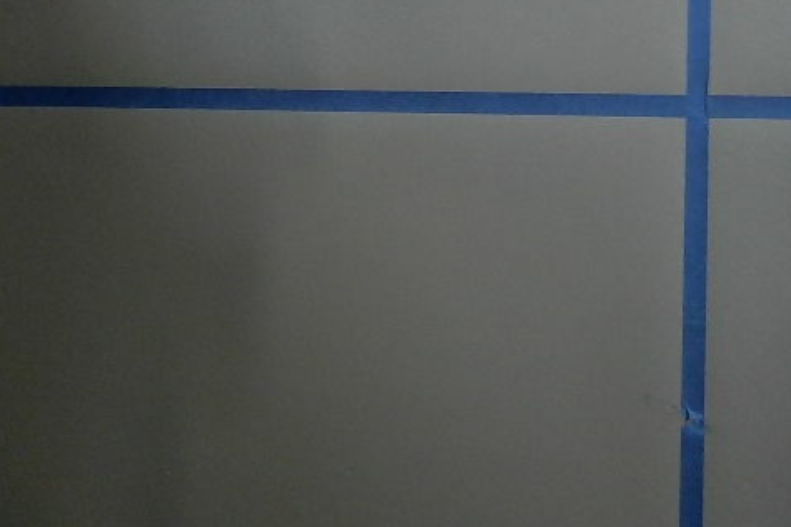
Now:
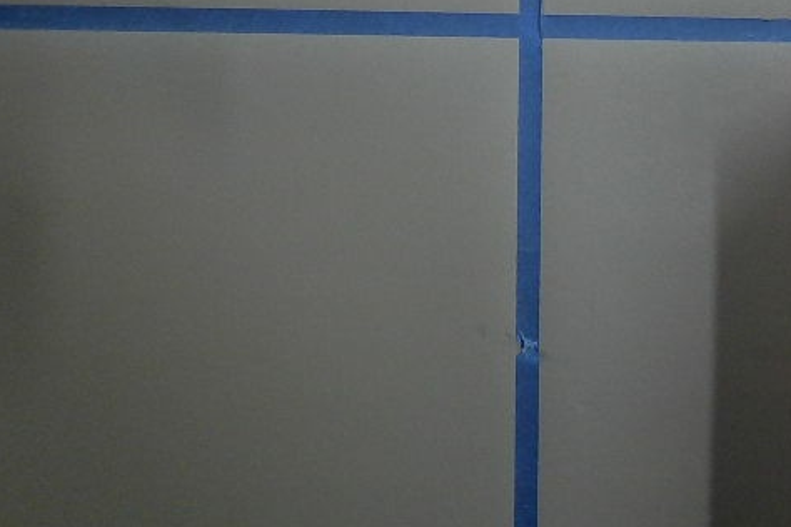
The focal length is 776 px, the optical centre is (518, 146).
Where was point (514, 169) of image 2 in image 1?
[680, 243]
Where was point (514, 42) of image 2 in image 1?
[681, 122]
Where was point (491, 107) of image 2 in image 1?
[658, 183]
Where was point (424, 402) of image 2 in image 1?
[590, 467]
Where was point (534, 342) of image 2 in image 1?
[699, 415]
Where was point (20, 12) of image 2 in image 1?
[247, 95]
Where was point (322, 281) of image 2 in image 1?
[497, 343]
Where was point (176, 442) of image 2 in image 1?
[361, 488]
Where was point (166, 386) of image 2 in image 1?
[354, 434]
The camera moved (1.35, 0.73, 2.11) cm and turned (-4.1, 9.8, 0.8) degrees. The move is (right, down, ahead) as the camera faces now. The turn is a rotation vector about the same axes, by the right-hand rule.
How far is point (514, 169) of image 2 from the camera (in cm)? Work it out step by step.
Same point in image 1: (680, 243)
Lens distortion: small
Corrected for the turn = (680, 243) rotated by (4.1, -9.8, -0.8) degrees = (545, 184)
Shift in x = 545 − 514 = 31 px
Pixels from centre = 545 − 518 = 27 px
Depth = (focal length × move right − pixels from centre × move ahead) ÷ shift = (776 × 1.35 − 27 × 2.11) ÷ 31 = (1047.6 − 56.97) ÷ 31 = 990.63 ÷ 31 = 32.0 cm
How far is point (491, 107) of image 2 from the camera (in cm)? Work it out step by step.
Same point in image 1: (658, 183)
Lens distortion: small
Corrected for the turn = (658, 183) rotated by (4.1, -9.8, -0.8) degrees = (524, 126)
Shift in x = 524 − 491 = 33 px
Pixels from centre = 524 − 518 = 6 px
Depth = (focal length × move right − pixels from centre × move ahead) ÷ shift = (776 × 1.35 − 6 × 2.11) ÷ 33 = (1047.6 − 12.66) ÷ 33 = 1034.94 ÷ 33 = 31.4 cm
